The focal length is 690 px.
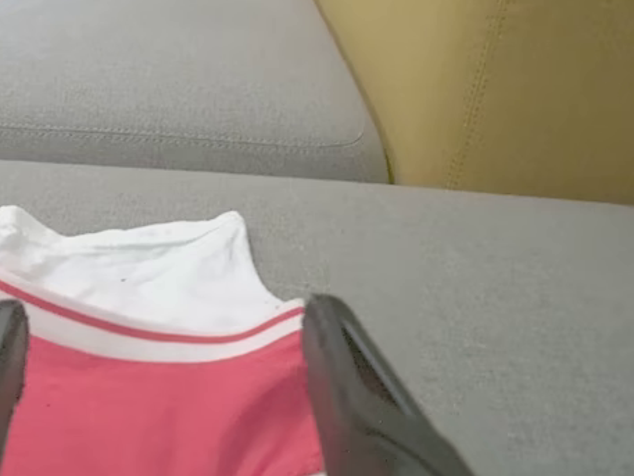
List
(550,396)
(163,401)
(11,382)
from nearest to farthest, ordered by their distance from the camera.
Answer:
(11,382), (163,401), (550,396)

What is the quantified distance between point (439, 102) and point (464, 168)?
6.0cm

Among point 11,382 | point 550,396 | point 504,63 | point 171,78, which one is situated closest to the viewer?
point 11,382

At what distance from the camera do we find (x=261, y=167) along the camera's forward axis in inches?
24.89

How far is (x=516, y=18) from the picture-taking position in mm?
550

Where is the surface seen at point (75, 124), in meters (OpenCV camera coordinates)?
(-0.218, -0.104, 0.602)

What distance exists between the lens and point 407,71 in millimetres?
675

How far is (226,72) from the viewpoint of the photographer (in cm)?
70.5

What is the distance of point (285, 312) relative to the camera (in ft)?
0.954

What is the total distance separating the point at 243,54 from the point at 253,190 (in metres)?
0.381

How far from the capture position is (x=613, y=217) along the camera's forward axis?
1.574 ft

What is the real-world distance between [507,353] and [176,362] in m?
0.143

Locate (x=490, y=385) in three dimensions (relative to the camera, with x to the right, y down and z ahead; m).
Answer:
(0.067, 0.058, 0.301)

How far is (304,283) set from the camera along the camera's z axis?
1.115ft

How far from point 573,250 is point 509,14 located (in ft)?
0.704

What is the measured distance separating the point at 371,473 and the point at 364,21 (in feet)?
2.781

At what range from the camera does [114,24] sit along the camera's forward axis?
2.633ft

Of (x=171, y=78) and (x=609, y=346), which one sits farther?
(x=171, y=78)

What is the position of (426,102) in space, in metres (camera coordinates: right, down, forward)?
(0.092, -0.118, 0.629)

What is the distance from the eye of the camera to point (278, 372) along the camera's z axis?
0.844 feet

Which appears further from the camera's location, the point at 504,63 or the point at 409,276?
the point at 504,63

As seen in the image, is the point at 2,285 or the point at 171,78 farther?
the point at 171,78

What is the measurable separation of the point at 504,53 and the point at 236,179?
24.8 centimetres
